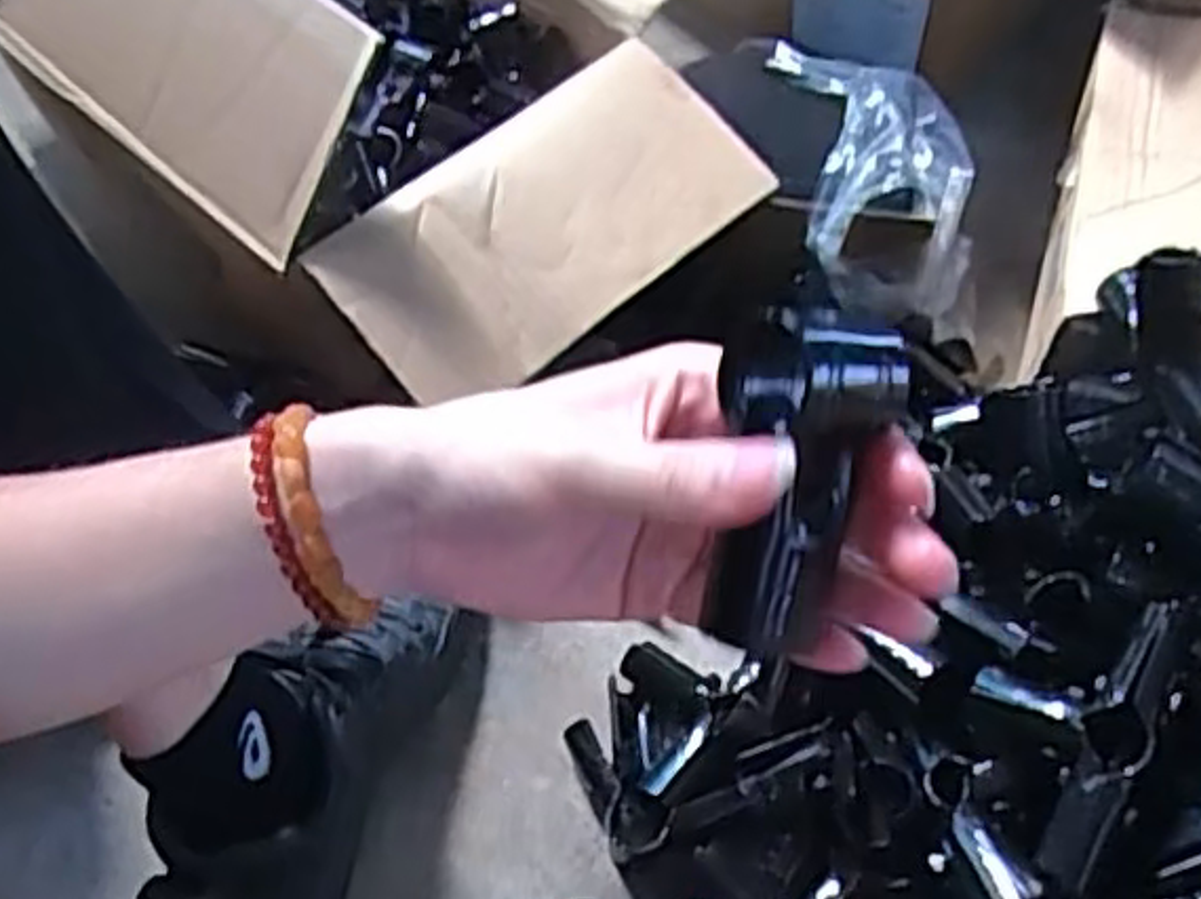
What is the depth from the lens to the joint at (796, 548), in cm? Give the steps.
Opposite edges: (845, 314), (704, 632)
True span across the view ≈ 8.2 cm
Span in the image = sqrt((845 - 704)^2 + (632 - 314)^2) = 348 px
Focal length ≈ 1260 px
Distance = focal length * true span / span in the image = 1260 * 8.2 / 348 = 29.7 cm
